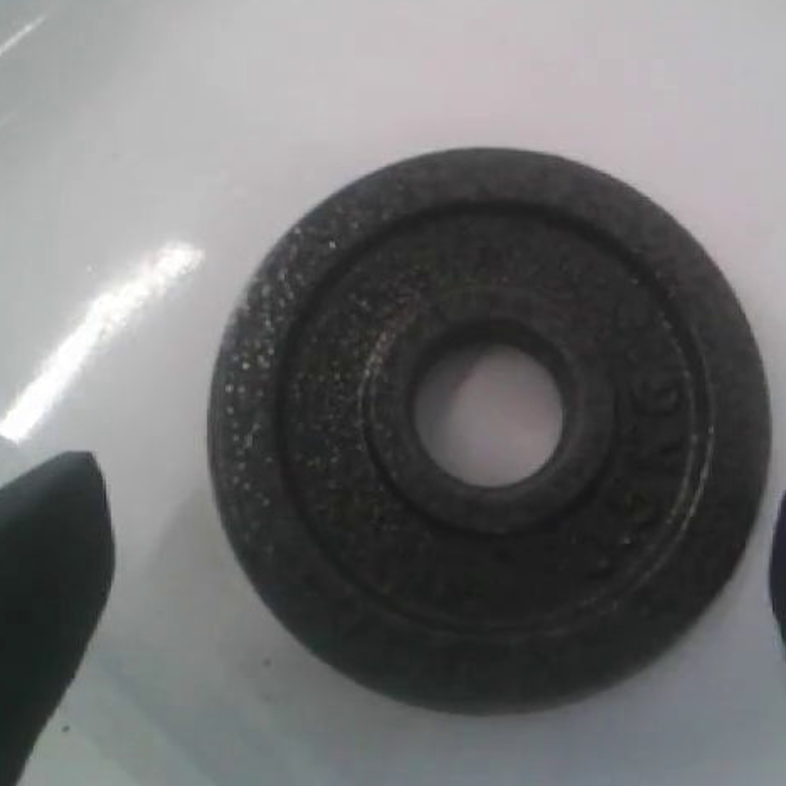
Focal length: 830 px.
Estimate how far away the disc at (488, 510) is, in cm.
13.9
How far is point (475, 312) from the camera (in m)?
0.143
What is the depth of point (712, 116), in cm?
17.2
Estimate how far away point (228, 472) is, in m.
0.133
